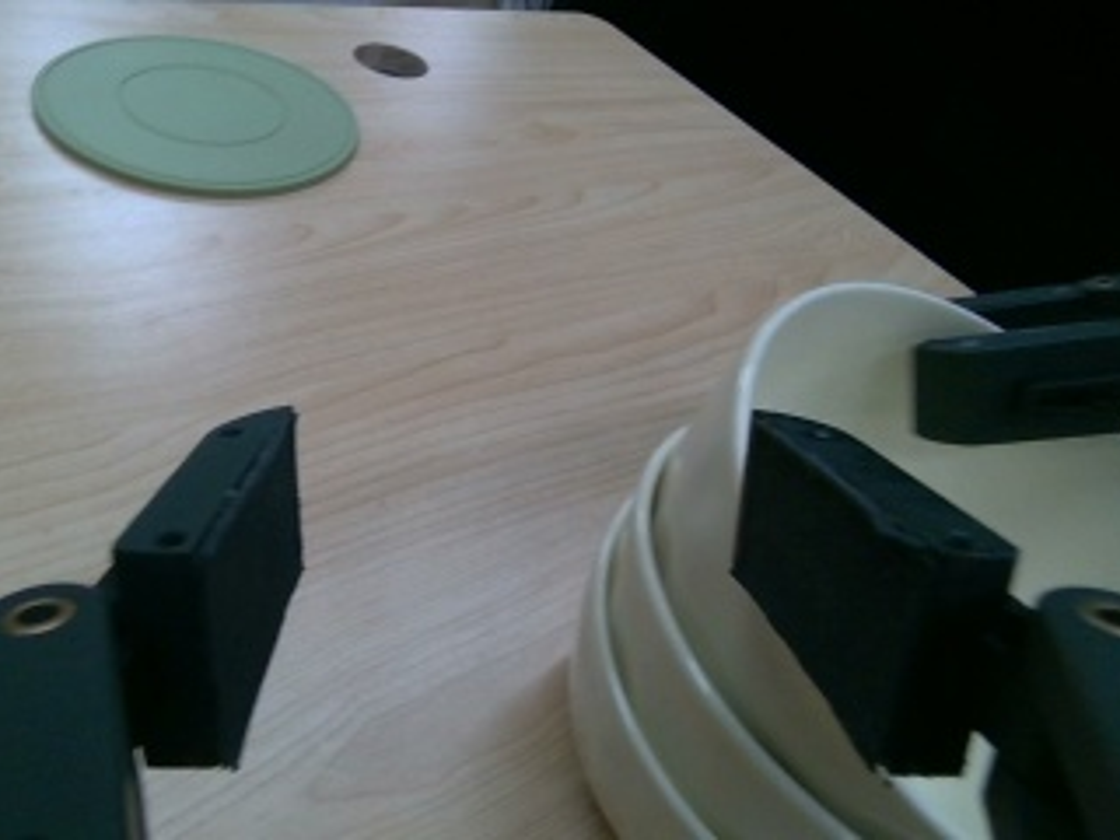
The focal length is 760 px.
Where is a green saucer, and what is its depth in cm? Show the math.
Location: (183, 113)
Edges: (32, 100), (356, 130)
Size in pixels = √((356 - 32)² + (130 - 100)²) = 325 px
Real size ≈ 15.6 cm
Distance = focal length · real size / size in pixels = 760 · 15.6 / 325 = 36.5 cm
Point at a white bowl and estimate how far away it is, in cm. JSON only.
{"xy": [1076, 498], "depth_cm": 18.6}
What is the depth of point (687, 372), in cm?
34.6
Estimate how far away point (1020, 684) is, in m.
0.065
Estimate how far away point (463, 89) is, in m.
0.488
